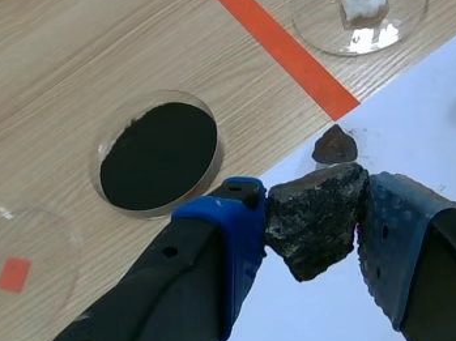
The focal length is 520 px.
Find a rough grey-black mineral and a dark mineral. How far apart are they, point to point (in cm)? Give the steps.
Rough grey-black mineral: pixel (312, 211), depth ~ 13.1 cm
Dark mineral: pixel (336, 148), depth ~ 29.2 cm
Difference in the image plane ~ 4.2 cm
Depth difference = 29.2 - 13.1 = 16.1 cm
Straight-line distance = sqrt(difference in the image plane**2 + depth difference**2) = sqrt(4.2**2 + 16.1**2) = 16.6 cm
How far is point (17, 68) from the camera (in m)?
0.405
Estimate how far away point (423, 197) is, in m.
0.116
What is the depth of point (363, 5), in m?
0.338
